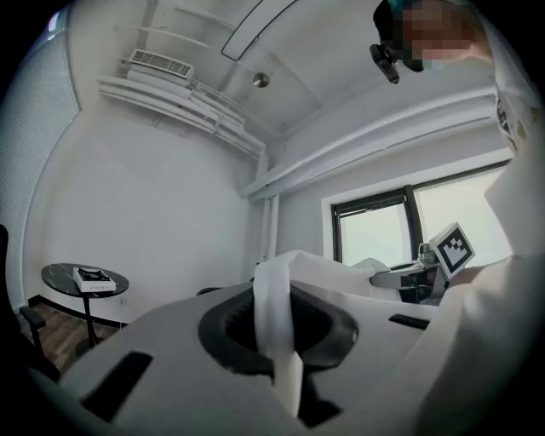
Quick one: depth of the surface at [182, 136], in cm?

157.7 cm

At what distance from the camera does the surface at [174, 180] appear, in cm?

144.8 cm

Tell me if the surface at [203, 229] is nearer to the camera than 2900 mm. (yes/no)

yes

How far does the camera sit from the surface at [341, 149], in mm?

1067 mm

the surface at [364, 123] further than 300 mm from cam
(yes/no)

yes

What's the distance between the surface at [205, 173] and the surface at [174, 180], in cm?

47.8 cm

